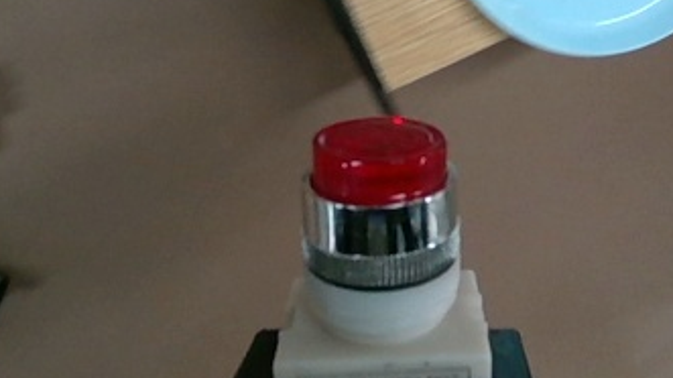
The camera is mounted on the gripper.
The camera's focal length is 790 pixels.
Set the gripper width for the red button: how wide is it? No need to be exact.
About 2 cm
